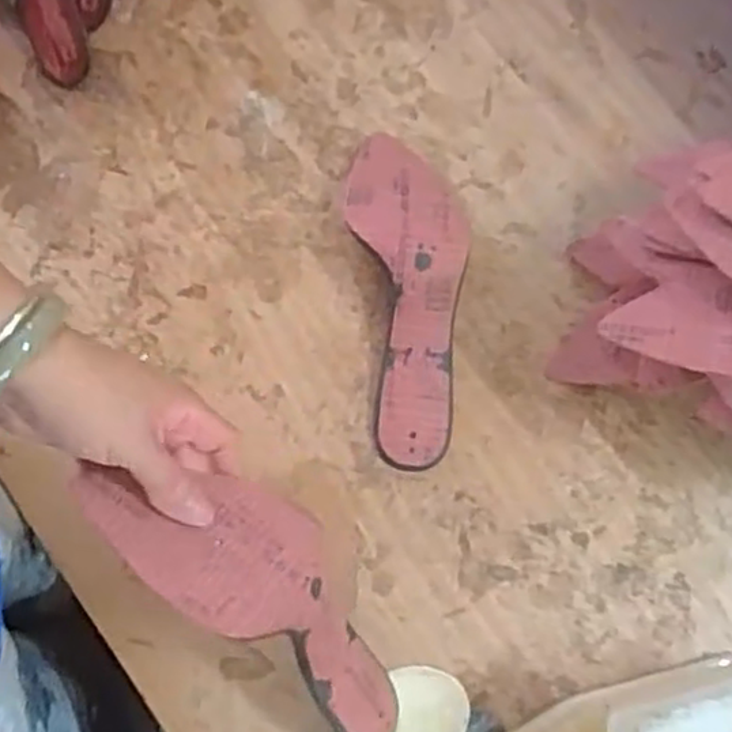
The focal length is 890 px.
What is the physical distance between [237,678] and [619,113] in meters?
0.519

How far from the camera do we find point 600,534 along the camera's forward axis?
0.621 meters

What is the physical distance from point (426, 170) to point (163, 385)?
32.8 cm

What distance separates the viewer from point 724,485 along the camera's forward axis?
632mm

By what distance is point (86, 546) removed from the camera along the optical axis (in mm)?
600

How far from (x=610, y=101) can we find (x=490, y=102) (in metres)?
0.097

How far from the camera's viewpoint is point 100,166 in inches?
27.31

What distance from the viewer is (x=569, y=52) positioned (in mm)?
743

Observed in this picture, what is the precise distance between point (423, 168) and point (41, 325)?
0.361 meters

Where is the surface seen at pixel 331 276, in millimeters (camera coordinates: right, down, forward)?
(-28, -68, 670)

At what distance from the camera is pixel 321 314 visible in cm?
66.0

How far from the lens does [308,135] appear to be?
70.7cm

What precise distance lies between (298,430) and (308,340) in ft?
0.224

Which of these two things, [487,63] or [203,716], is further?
[487,63]

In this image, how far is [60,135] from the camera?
701 mm

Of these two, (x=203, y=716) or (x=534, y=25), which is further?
(x=534, y=25)

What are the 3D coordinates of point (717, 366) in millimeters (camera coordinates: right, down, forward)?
(202, 0, 521)

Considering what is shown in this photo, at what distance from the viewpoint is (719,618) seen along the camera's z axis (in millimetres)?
608

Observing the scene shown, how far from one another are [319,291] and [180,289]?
104 millimetres

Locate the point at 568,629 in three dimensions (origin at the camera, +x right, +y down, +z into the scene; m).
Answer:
(0.133, 0.175, 0.601)
